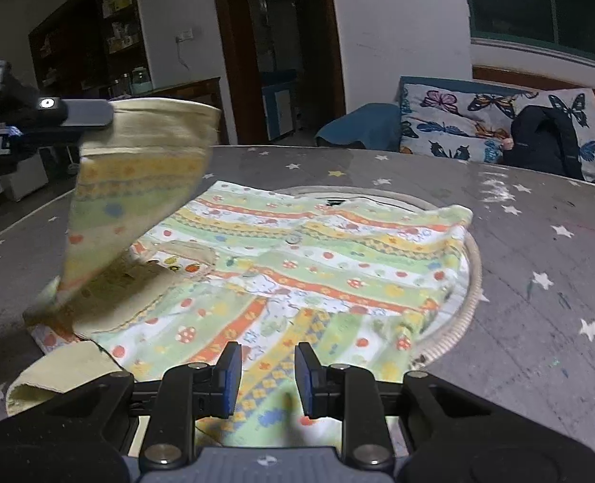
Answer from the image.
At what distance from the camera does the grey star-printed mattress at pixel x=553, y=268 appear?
~29.8 centimeters
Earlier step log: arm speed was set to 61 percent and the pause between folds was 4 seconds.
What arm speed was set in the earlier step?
61 percent
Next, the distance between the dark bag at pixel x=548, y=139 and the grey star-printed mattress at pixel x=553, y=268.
~127.7 centimeters
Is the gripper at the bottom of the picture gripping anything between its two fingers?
No, its two black fingers are apart with nothing gripped between them.
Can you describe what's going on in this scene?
A colourful printed piece of cloth, which looks like a garment, is spread over a round mat on a grey surface, and a dark device at the upper left is lifting part of it. Two black gripper fingers reach in from the bottom. Behind are a blue sofa with butterfly-patterned fabric and a dark bag, a doorway and some shelves.
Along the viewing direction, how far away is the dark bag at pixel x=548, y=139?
~117.7 centimeters
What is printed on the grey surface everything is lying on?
It is scattered with star shapes, most of them whitish.
